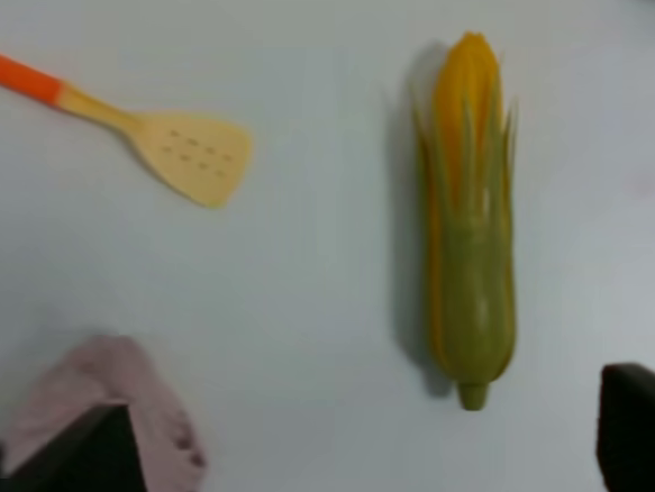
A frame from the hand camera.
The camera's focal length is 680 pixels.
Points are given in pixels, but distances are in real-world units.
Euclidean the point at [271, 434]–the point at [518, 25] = 24 centimetres
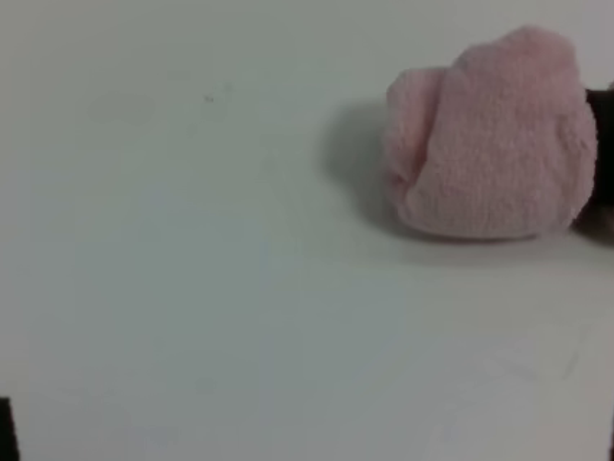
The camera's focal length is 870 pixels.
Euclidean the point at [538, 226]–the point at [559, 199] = 2 centimetres
